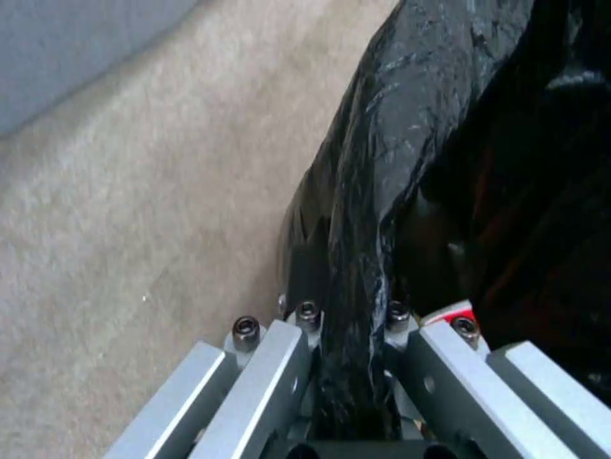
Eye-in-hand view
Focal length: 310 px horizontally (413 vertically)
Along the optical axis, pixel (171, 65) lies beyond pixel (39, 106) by 7.0 centimeters.
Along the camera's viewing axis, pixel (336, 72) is 46.6 centimeters out.
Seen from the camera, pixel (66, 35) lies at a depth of 29.7 centimeters.
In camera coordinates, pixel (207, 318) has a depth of 32.3 centimeters.
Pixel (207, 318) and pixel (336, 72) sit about 32.0 centimeters from each other.
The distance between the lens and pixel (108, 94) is 35.7 centimeters.
